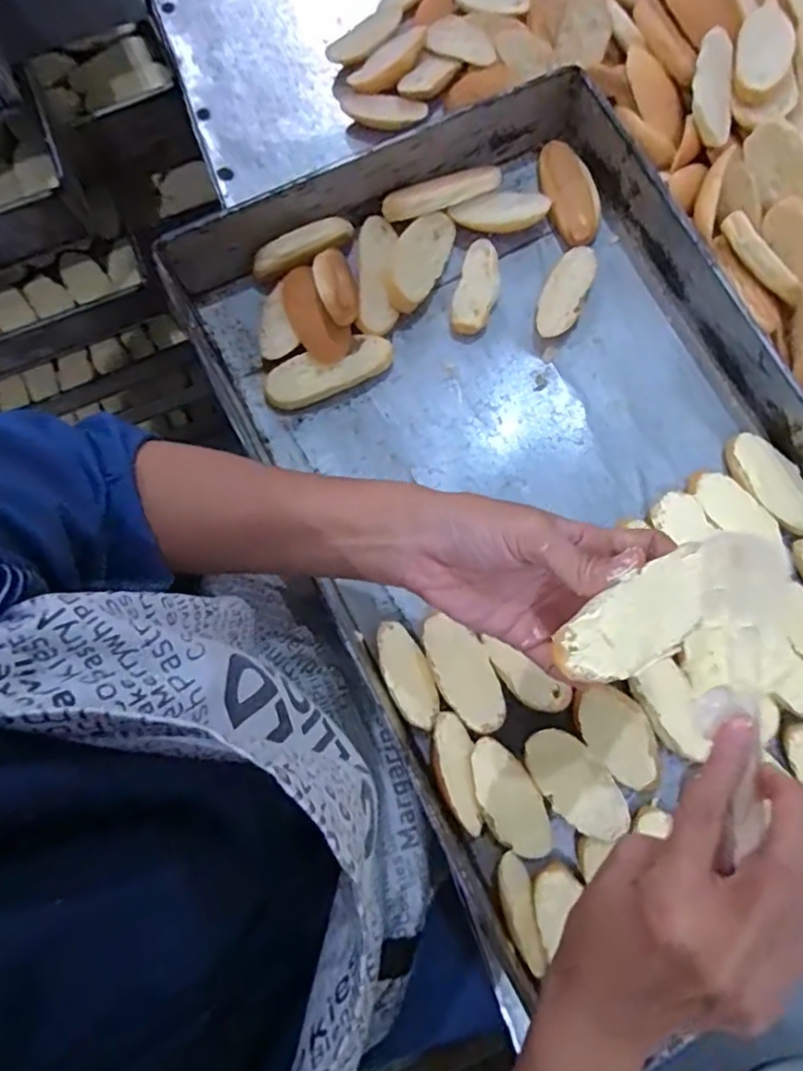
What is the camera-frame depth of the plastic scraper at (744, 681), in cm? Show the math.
Edges: (759, 535), (722, 872)
True span across the view ≈ 15.6 cm
Apparent span = √((759 - 722)² + (872 - 535)²) = 339 px
Focal length ≈ 610 px
Depth = focal length · true span / apparent span = 610 · 15.6 / 339 = 28.1 cm
